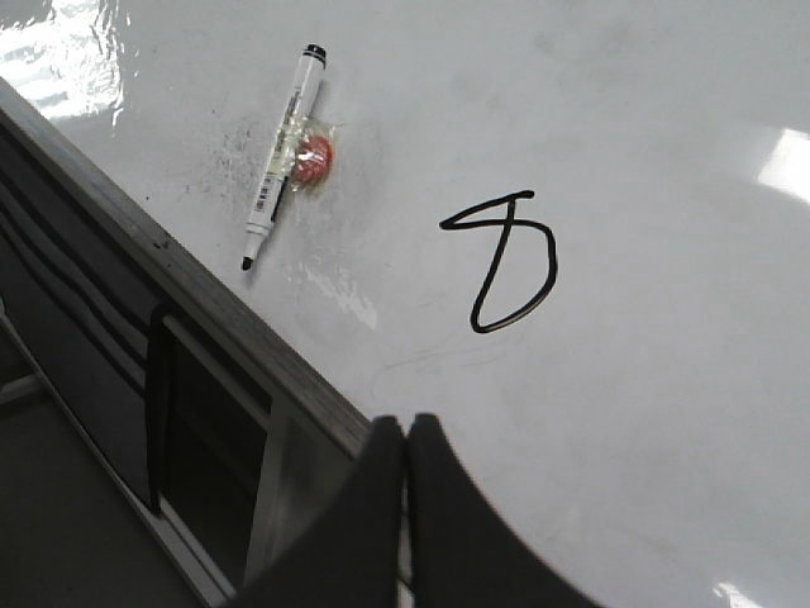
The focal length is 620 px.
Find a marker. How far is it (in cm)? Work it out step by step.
Pixel: (310, 69)
Edges: (245, 269), (318, 45)
Apparent size = √((318 - 245)² + (269 - 45)²) = 236 px
Actual size ≈ 14.4 cm
Depth = focal length · actual size / apparent size = 620 · 14.4 / 236 = 37.8 cm
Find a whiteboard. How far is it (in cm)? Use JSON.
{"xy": [628, 421], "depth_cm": 27.2}
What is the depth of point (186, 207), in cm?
40.7
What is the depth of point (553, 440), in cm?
28.2
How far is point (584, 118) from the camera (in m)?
0.32
